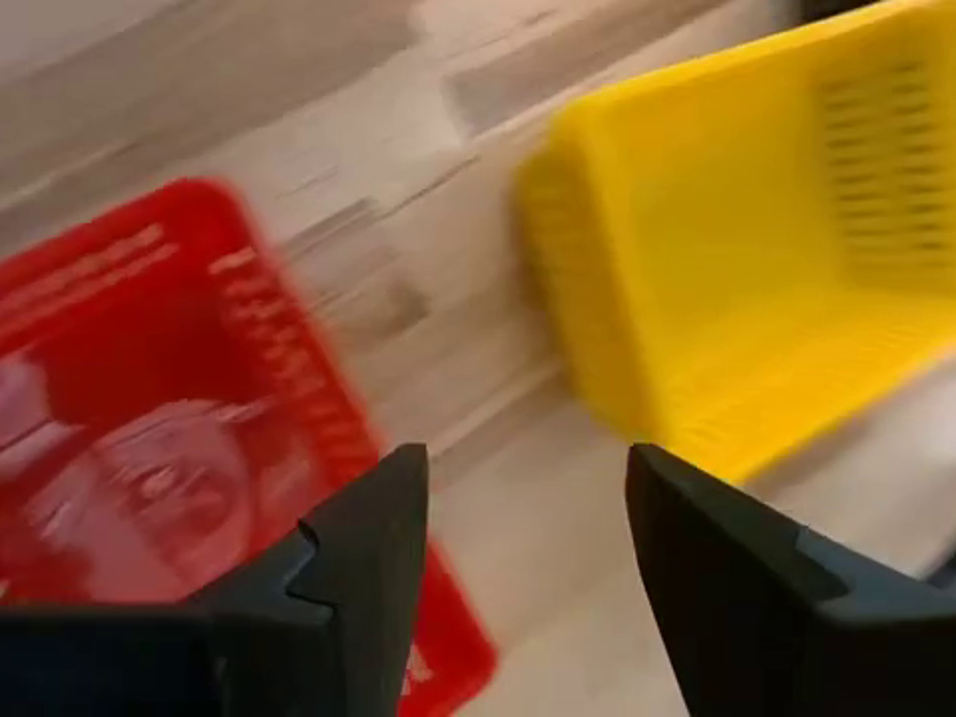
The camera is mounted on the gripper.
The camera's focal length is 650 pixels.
### Is the yellow basket near <759, 188> most distant from the right or left edge of the photo? Answer in JSON.
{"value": "left"}

### If you stood in front of the camera looking at it, would the red basket near <100, 417> be on your left? Answer in JSON.
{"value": "no"}

### Would the red basket near <100, 417> mostly fit inside a crop of the image's left half? Answer in JSON.
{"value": "yes"}

